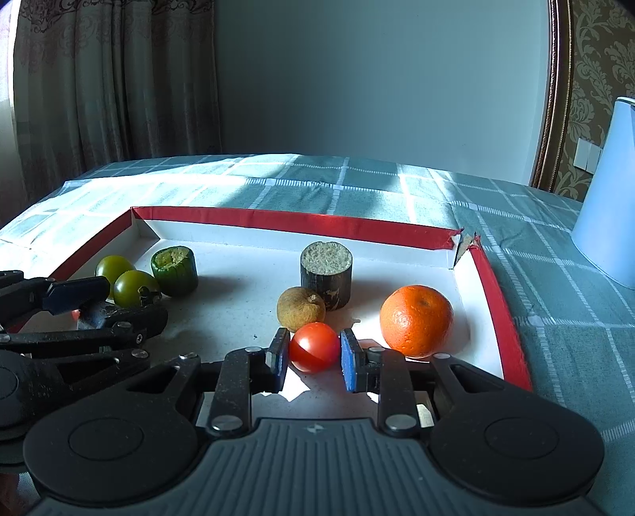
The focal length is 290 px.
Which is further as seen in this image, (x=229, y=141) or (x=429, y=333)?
(x=229, y=141)

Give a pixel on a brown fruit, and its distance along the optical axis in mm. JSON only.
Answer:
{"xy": [301, 309], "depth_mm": 167}

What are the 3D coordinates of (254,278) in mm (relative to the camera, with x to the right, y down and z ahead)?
(-44, 11, 221)

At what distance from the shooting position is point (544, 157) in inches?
24.32

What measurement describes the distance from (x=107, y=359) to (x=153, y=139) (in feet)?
3.309

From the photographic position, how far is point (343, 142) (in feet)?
3.270

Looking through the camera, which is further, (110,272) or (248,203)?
(248,203)

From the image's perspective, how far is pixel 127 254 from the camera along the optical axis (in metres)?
0.246

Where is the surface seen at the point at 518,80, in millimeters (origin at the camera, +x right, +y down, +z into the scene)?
(618, -553, 607)

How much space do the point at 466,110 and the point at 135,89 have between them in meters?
1.064

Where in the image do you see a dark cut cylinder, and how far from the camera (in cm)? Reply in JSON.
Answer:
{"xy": [326, 275], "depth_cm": 17.4}

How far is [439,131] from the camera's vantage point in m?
0.832

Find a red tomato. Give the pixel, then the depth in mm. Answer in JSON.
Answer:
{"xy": [314, 346], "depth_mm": 129}

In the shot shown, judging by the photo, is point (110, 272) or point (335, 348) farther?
point (110, 272)

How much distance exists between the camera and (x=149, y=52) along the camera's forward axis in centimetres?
68.4

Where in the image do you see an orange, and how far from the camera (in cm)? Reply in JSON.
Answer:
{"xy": [416, 320], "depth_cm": 15.0}

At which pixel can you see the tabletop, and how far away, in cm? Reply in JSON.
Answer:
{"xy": [318, 183], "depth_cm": 38.6}

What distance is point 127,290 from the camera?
163 mm

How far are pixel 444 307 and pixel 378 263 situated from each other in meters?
0.087

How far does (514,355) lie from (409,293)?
7.1cm

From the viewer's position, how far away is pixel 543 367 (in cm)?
14.6

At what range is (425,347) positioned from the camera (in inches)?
5.85
